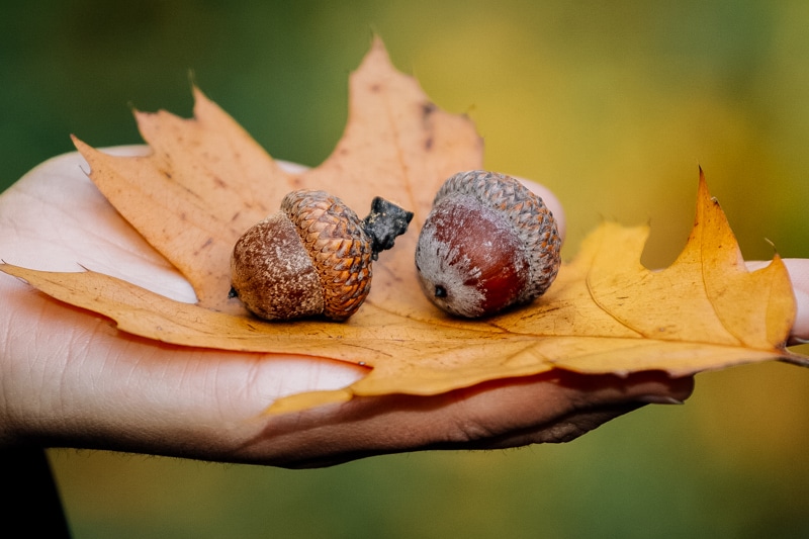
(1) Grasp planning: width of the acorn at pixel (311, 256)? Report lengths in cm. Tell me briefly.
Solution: Maybe 2.4 cm.
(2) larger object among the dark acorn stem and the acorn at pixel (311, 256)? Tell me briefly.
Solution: The acorn is the bigger object.
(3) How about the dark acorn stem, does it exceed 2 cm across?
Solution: No
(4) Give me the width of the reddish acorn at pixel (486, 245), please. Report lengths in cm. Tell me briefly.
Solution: Around 2.6 cm across.
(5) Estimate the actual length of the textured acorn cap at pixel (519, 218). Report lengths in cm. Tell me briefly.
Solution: It's about 2.4 cm long.
